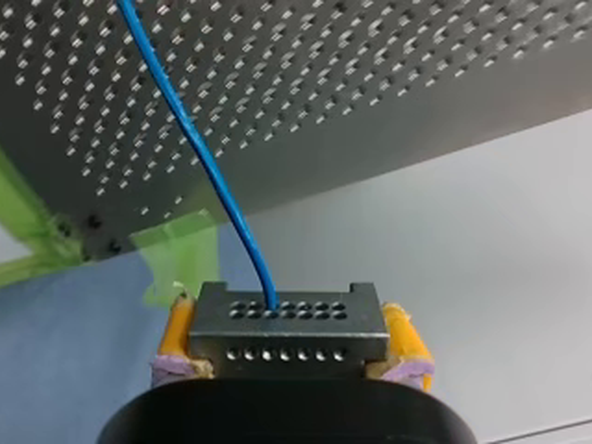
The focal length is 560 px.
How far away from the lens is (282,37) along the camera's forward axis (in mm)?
367

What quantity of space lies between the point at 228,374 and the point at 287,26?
0.967 feet

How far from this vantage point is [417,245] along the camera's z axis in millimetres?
856

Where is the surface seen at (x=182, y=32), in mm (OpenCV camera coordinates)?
(-73, -121, 360)

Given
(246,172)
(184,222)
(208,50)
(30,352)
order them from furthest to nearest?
1. (30,352)
2. (184,222)
3. (246,172)
4. (208,50)

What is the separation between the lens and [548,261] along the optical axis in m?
0.818

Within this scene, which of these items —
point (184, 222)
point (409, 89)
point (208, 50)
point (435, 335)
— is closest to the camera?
point (208, 50)

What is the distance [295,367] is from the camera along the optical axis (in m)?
0.113

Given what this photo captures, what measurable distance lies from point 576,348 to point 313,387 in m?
0.782

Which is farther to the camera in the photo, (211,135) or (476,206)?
(476,206)

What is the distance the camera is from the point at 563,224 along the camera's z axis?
0.841m

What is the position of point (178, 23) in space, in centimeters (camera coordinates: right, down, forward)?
(-7.4, -12.6, 35.5)

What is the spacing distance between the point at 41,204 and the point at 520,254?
0.668 m

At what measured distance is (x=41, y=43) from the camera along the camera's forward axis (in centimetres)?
35.6

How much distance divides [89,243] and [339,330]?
15.79 inches

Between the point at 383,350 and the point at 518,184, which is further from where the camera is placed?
the point at 518,184

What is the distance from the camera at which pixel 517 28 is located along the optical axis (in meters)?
0.378

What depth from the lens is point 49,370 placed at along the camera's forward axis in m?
0.624

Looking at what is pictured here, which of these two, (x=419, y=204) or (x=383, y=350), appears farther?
(x=419, y=204)

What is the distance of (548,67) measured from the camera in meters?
0.400

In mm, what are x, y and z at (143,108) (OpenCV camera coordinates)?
(-107, -80, 391)

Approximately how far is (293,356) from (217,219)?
361 mm

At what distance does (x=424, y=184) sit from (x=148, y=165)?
54.4 cm
